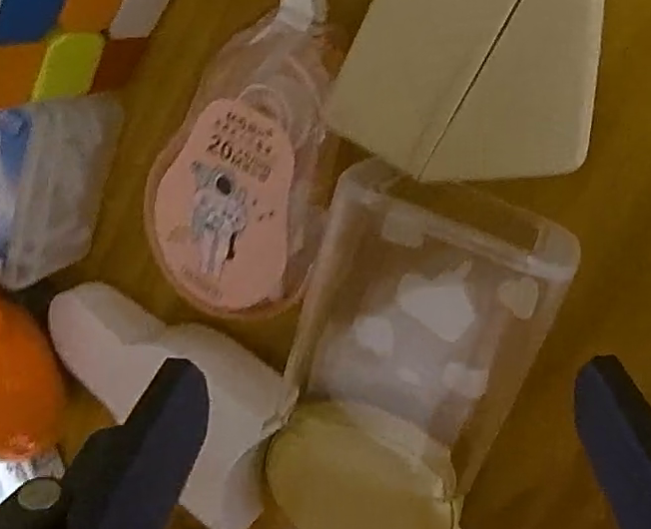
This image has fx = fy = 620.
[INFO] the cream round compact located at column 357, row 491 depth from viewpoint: 14.3 centimetres
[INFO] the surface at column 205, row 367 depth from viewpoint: 15.1 centimetres
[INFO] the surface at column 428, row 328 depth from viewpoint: 13.5 centimetres
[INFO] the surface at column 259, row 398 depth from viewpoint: 14.8 centimetres
